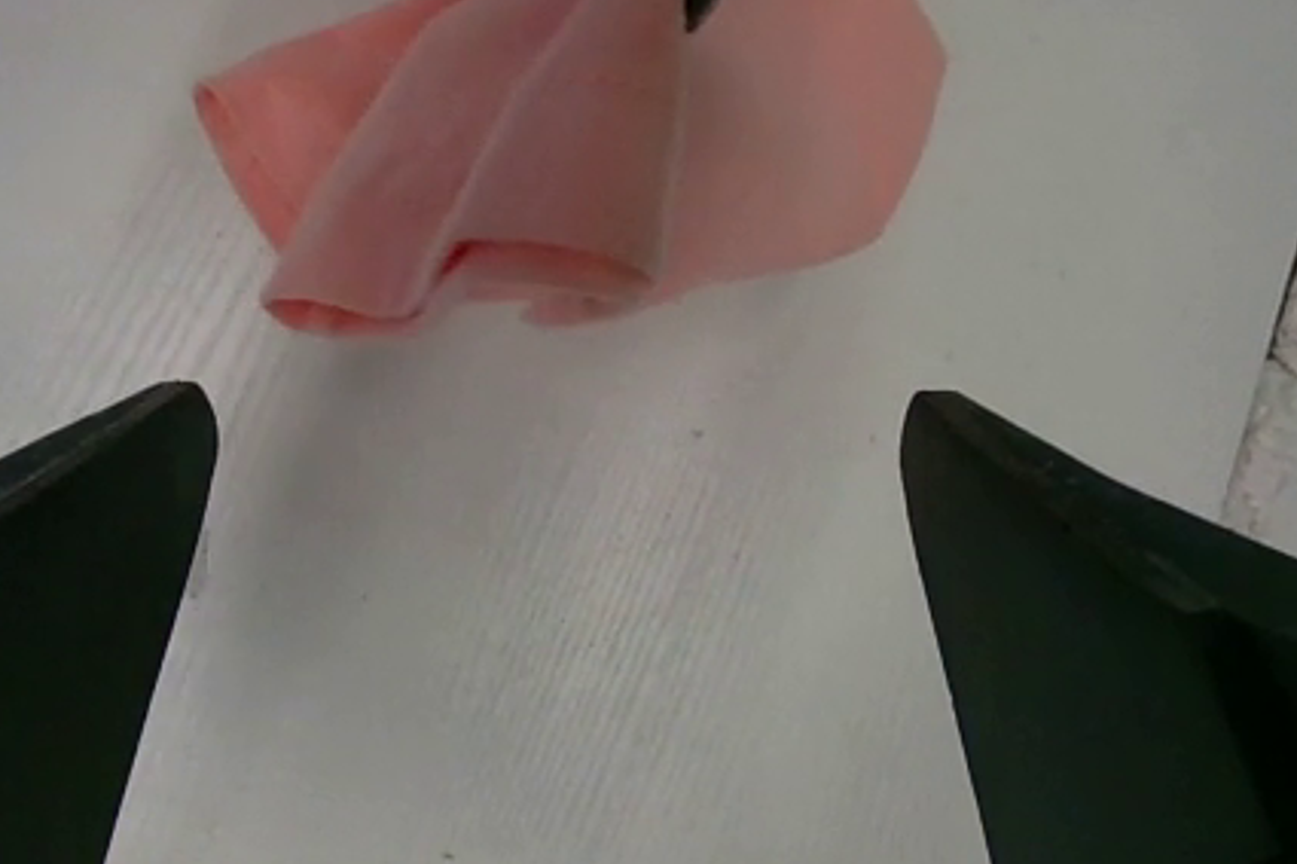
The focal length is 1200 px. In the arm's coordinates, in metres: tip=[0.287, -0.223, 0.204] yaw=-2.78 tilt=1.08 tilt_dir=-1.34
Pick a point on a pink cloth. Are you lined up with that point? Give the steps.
Pink cloth: pixel (523, 135)
Where the gripper would land if lowered vertically: (422, 456)
Error right in the image ≈ -0.008 m (measured parallel to the ground, though from here the point appears right of the landing spot)
Error up in the image ≈ 0.029 m
Image right, in the arm's axes = (cos(yaw), sin(yaw)) = (cos(-2.78), sin(-2.78)) = (-0.935, -0.354)
Image up, in the arm's axes = (-sin(yaw), cos(yaw)) = (0.354, -0.935)
Move = error right * image right + error up * image up = -0.008 * (-0.935, -0.354) + 0.029 * (0.354, -0.935) = (0.018, -0.024) m
New position = tip + move = (0.287, -0.223) + (0.018, -0.024) = (0.305, -0.247) m
Distance to move = sqrt(0.018^2 + (-0.024)^2) = 0.030 m
Lined up (within 0.02 m)? 0.030 >= 0.02, so no
